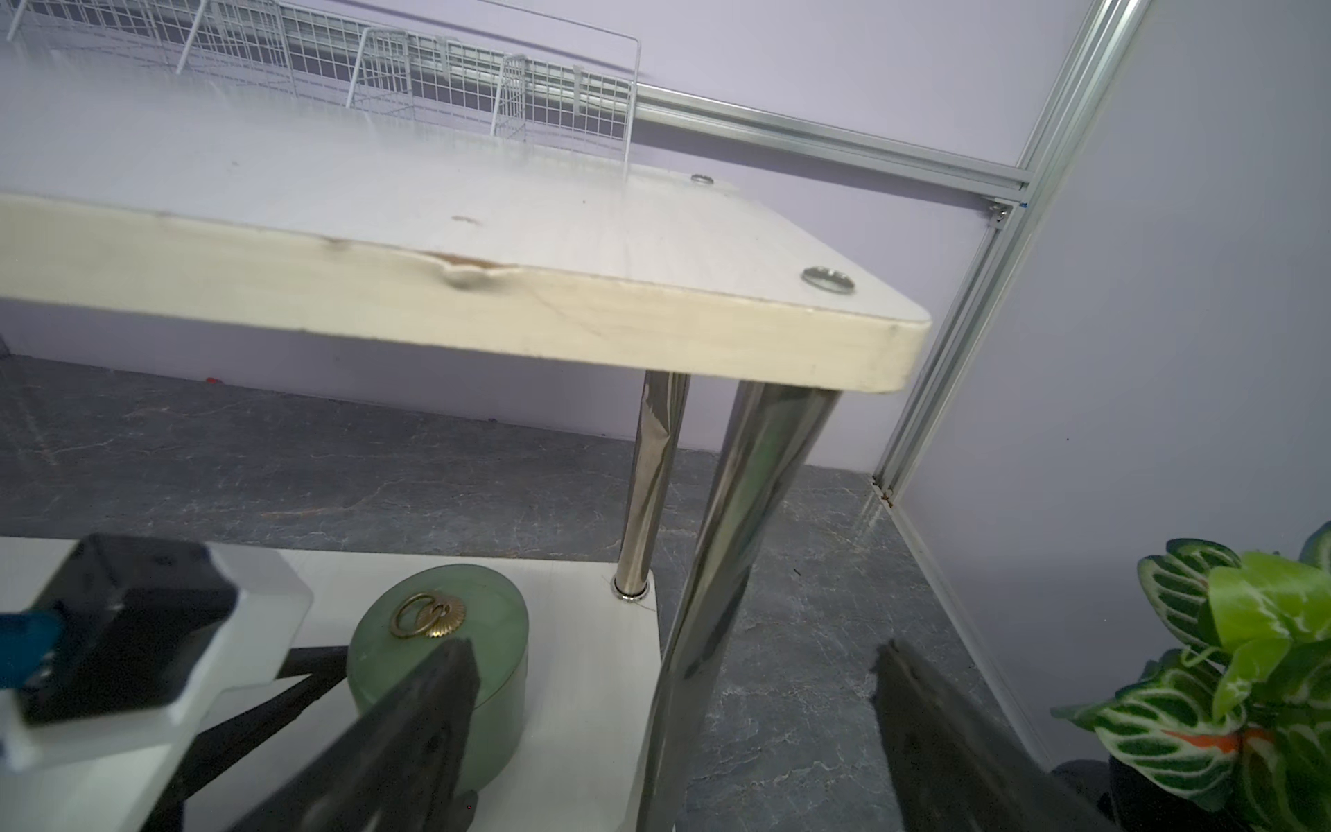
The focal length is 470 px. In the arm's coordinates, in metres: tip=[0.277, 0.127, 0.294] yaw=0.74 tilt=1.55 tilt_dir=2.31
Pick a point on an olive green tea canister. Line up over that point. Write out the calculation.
Olive green tea canister: pixel (455, 602)
Going straight down, the gripper lands: below the picture
Error right in the picture ≈ -0.092 m
Error up in the picture ≈ 0.102 m
Picture right, in the arm's axes = (cos(yaw), sin(yaw)) = (cos(0.74), sin(0.74)) = (0.738, 0.674)
Picture up, in the arm's axes = (-sin(yaw), cos(yaw)) = (-0.674, 0.738)
Move = error right × picture right + error up × picture up = -0.092 × (0.738, 0.674) + 0.102 × (-0.674, 0.738) = (-0.137, 0.013) m
Target = tip + move = (0.277, 0.127) + (-0.137, 0.013) = (0.140, 0.140) m
Distance to move = √((-0.137)² + 0.013²) = 0.138 m
Lined up before moving (within 0.02 m)? 0.138 ≥ 0.02, so no
